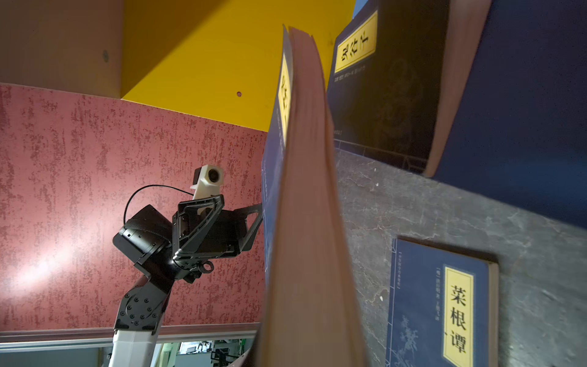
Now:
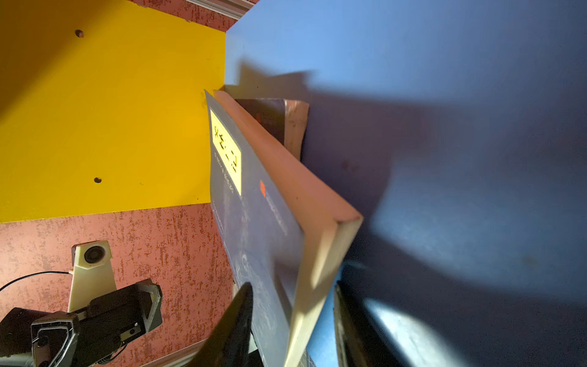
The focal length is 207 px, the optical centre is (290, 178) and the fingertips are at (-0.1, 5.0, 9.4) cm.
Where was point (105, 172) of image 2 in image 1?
[246, 87]
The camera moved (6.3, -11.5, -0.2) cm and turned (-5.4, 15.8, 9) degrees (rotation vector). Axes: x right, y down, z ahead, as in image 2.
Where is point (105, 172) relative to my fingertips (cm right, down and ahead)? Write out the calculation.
Same point in image 1: (246, 87)
Lens distortion: small
Without the rotation = (246, 87) rotated by (5.4, -15.8, -9) degrees = (158, 64)
Disparity in y = 64 - 172 = -108 px
Pixels from centre = 64 - 178 = -114 px
Depth = (focal length * move down - pixels from centre * move ahead) / disparity = (207 * (-11.5) - (-114) * (-0.2)) / (-108) = (-2380.5 - 22.8) / (-108) = -2403.3 / (-108) = 22.3 cm
Right of the camera = (x - centre x) * depth / focal length = (105 - 290) * 22.3 / 207 = -19.9 cm
Down from the camera = (y - centre y) * depth / focal length = (172 - 178) * 22.3 / 207 = -0.6 cm
Offset = (right, down, depth) - fingertips = (-19.9, -0.6, 22.3) - (-0.1, 5.0, 9.4) = (-19.8, -5.6, 12.9) cm
Between the fingers? no
